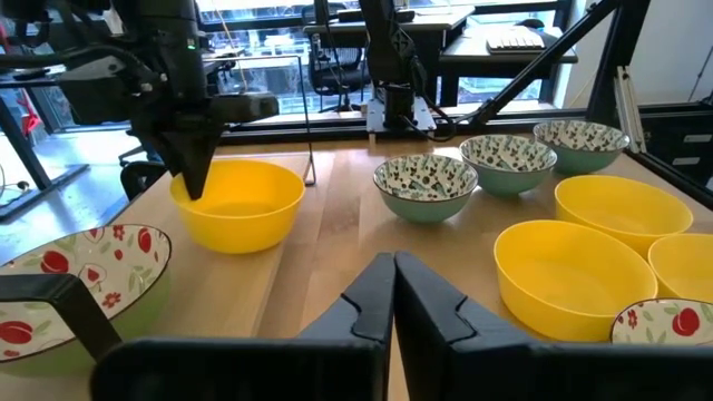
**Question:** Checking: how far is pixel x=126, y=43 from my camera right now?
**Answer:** 27.0 cm.

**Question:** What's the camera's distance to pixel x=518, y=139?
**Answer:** 51.7 cm.

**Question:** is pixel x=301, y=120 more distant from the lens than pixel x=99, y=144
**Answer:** No.

